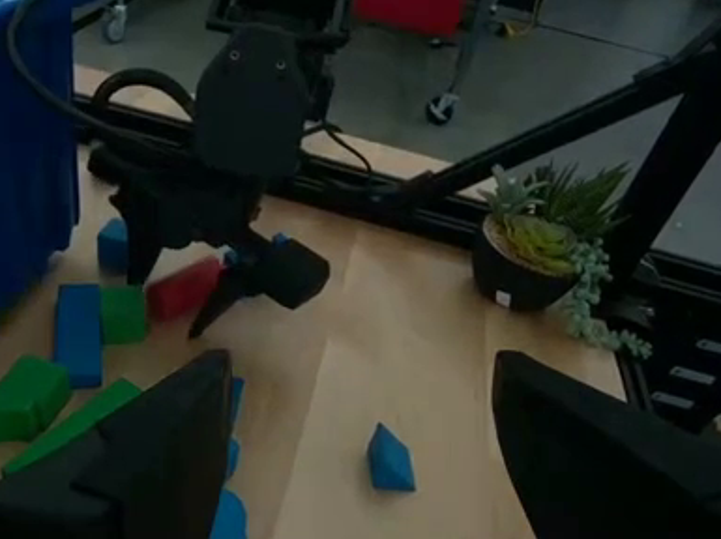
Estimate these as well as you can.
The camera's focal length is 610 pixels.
distance left right from fingers to the red block located at (178, 294)?
(A) 11.3 cm to the right
(B) 11.3 cm to the left
B
Along the tool's pointing axis, how far past the tip is the red block located at (178, 294)?
(A) 149.8 cm
(B) 32.8 cm
(C) 70.1 cm
(D) 320.1 cm
B
